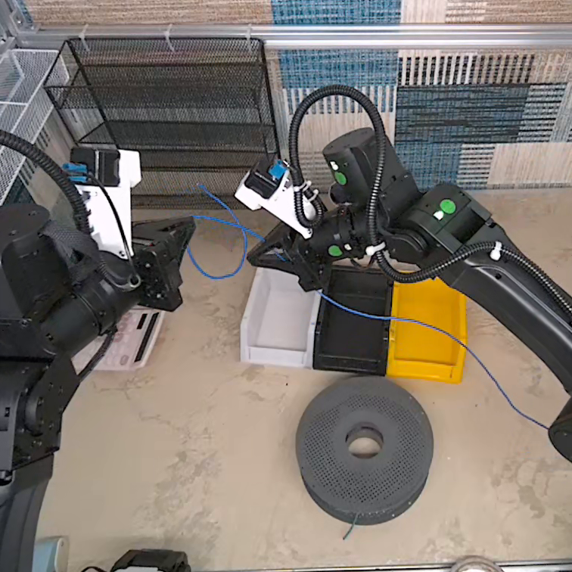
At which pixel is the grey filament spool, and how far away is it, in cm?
(346, 486), 78.4 cm
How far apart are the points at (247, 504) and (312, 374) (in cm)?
21.6
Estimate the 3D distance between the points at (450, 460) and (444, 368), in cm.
14.0
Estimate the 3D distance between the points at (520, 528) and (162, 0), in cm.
97.7
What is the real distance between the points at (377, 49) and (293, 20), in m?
0.157
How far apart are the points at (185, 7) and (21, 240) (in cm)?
69.2
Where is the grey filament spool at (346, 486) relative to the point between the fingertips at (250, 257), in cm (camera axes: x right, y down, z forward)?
11.5, 31.4, 8.6
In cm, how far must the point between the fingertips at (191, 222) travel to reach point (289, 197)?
10.4
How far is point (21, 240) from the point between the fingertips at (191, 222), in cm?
21.3
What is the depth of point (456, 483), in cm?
85.0
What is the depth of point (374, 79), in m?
1.074
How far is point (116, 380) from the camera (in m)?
0.963
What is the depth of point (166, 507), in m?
0.831
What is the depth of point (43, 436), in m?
0.391
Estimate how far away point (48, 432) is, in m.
0.396
